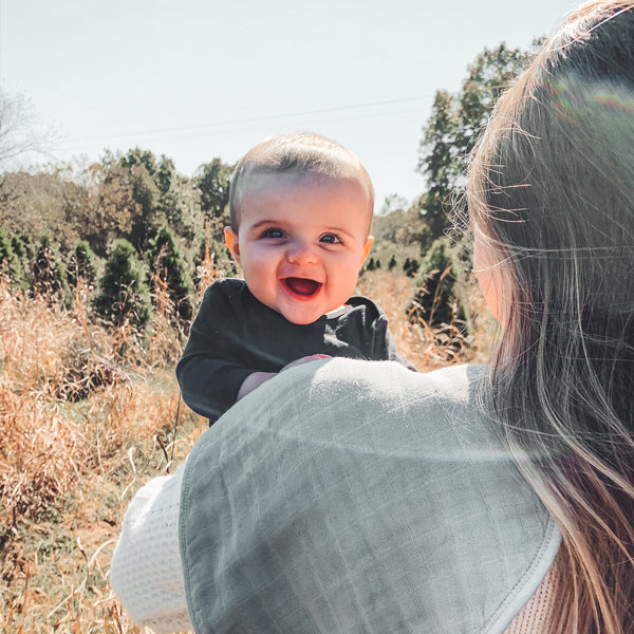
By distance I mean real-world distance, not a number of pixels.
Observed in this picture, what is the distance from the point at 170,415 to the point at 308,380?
400 centimetres

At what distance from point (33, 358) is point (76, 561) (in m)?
2.40

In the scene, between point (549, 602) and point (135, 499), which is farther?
point (135, 499)

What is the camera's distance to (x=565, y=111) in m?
0.69

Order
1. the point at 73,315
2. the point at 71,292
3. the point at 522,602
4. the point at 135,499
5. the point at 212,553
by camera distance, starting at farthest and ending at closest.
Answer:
the point at 71,292
the point at 73,315
the point at 135,499
the point at 212,553
the point at 522,602

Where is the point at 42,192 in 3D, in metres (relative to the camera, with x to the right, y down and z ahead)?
(-13.68, -6.19, 27.17)

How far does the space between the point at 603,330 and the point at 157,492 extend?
702 millimetres

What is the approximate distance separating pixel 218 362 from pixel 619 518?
3.58 ft

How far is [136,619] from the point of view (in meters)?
0.88

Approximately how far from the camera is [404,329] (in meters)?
3.89

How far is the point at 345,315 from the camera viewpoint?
1.74m

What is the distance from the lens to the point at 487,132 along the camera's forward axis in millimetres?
824

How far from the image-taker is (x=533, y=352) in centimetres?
73

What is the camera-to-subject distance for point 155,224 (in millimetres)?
28766

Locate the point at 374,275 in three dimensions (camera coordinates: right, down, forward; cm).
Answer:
(188, -136, 1773)

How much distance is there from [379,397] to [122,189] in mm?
30189

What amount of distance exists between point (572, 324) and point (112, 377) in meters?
4.36

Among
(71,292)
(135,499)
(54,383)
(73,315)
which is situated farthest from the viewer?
(71,292)

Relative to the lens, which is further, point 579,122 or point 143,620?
point 143,620

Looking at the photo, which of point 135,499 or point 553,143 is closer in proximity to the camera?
point 553,143

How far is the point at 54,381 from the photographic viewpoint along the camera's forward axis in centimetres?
465

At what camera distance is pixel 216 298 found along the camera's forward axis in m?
1.66

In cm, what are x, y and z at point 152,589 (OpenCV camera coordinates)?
(-25, 42, 84)
